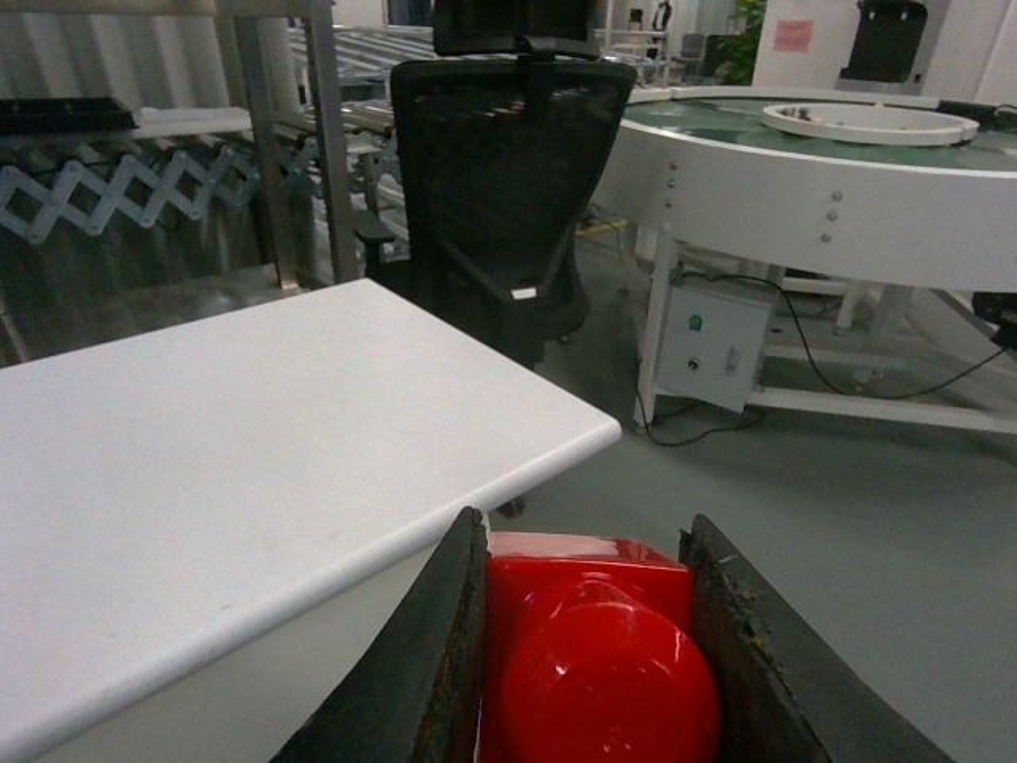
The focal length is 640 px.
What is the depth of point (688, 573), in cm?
8.8
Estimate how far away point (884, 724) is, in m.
0.06
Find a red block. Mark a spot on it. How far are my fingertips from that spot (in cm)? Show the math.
Where the fingertips would meet: pixel (574, 541), depth ~ 10.1 cm
Red block: pixel (591, 660), depth ~ 7.1 cm
Ahead = object depth - fingertip depth = 7.1 - 10.1 = -3.0 cm
Right of the fingertips ~ -0.1 cm
Down from the fingertips ~ 0.7 cm
Straight-line distance = sqrt(ahead**2 + right**2 + down**2) = sqrt((-3.0)**2 + (-0.1)**2 + 0.7**2) = 3.1 cm
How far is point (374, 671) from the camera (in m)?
0.07
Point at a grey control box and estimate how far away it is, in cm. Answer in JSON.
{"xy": [715, 340], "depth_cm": 169.8}
